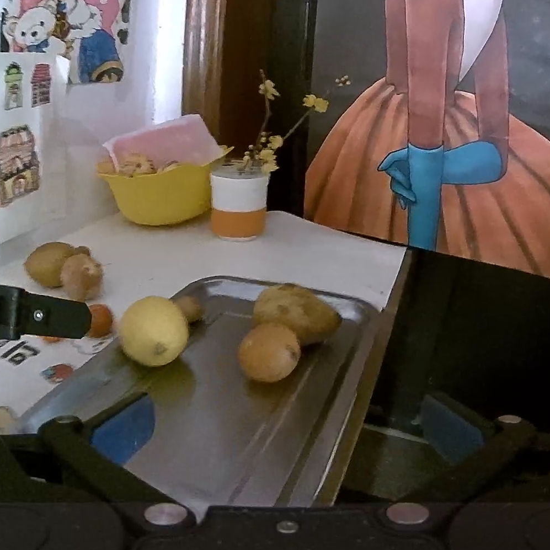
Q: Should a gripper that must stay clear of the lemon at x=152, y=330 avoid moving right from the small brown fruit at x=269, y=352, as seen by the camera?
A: No
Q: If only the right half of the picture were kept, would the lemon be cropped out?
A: Yes
